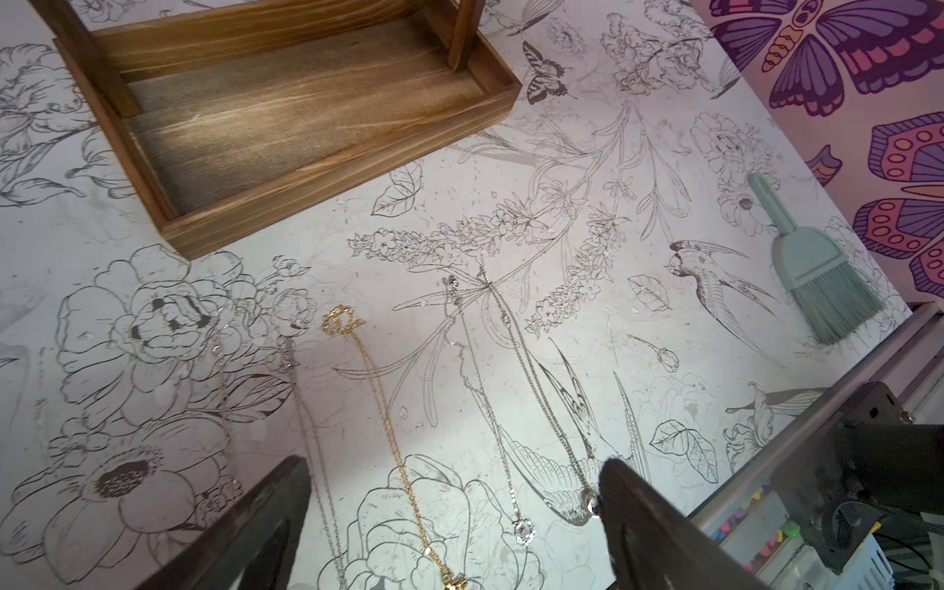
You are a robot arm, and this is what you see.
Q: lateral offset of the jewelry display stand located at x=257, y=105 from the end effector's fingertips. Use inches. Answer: Maybe 6.4 inches left.
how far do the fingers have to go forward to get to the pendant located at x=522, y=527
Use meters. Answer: Approximately 0.069 meters.
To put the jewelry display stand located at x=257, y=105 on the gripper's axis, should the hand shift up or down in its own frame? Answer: Move up.
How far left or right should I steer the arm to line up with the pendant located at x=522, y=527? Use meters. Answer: Around 0.045 meters right.
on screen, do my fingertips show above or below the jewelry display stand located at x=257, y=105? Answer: The fingertips appear below the jewelry display stand located at x=257, y=105 in the image.
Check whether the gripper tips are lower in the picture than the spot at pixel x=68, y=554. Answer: No.
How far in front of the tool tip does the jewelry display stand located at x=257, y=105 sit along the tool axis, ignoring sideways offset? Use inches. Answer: 9.5 inches.
